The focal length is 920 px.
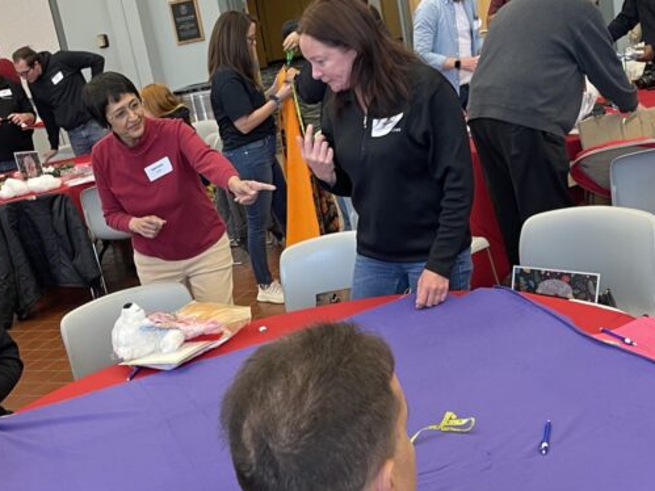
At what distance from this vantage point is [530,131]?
3834mm

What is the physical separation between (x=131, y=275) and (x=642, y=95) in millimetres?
3523

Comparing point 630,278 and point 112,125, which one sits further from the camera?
point 112,125

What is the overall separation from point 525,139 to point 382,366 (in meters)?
2.82

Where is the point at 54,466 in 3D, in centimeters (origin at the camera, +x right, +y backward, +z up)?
(-62, -202, -50)

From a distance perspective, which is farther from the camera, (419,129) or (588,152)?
(588,152)

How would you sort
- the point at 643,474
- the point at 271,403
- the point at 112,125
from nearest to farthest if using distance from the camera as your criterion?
the point at 271,403 → the point at 643,474 → the point at 112,125

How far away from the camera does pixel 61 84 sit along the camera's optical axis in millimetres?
7243

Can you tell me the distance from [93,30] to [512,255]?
234 inches

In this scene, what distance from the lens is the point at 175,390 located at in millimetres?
2319

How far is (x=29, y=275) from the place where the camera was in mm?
5721

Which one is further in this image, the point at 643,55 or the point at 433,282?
the point at 643,55

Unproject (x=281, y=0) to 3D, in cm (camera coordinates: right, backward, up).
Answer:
(-100, -1984, 515)

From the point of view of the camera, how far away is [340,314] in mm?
2666

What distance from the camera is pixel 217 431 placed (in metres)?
2.06

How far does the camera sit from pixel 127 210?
3.79 m

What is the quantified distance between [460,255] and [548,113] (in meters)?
1.27

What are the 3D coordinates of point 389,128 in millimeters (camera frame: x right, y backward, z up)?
(179, -2768, 344)

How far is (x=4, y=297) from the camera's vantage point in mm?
5661

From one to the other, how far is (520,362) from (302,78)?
9.99ft

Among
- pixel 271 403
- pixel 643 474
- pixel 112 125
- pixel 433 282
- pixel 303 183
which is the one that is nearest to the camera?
pixel 271 403

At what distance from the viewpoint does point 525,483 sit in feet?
5.40

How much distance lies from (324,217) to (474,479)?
13.4ft
